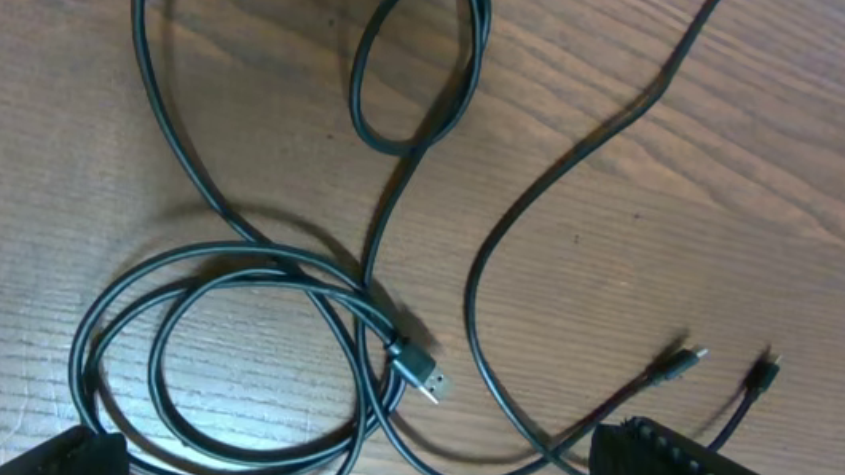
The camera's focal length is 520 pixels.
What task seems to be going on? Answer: Handling or sorting cables
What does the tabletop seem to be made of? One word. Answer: Wood
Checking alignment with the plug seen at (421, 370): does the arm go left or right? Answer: right
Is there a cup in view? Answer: No, there isn't.
